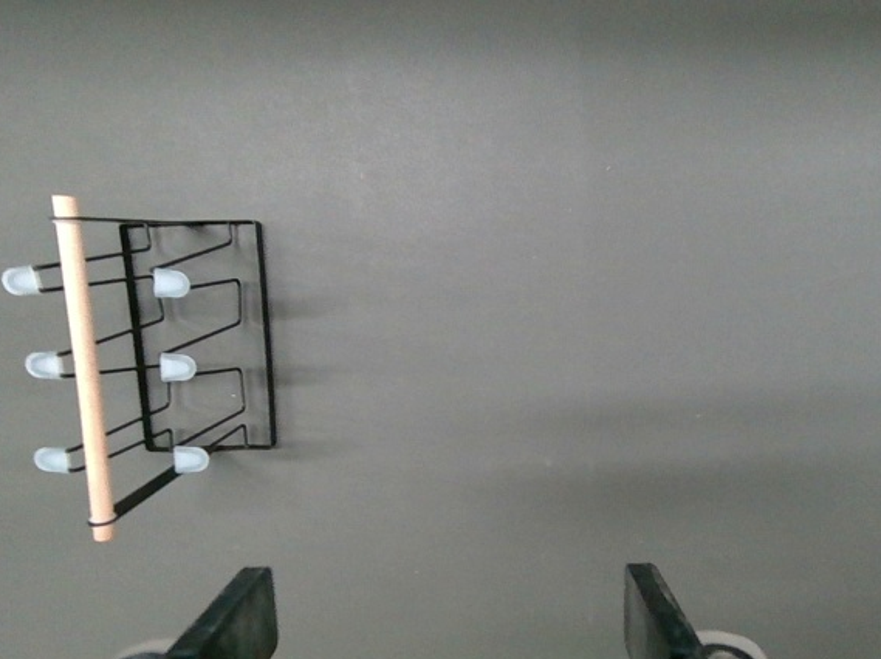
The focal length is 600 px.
what in-plane offset gets the end effector aligned with the wooden rod handle in the wrist cam view Answer: Left by 27.6 cm, then up by 15.6 cm.
How far into the scene is the wooden rod handle, counting from the camera? Answer: 40.2 cm.
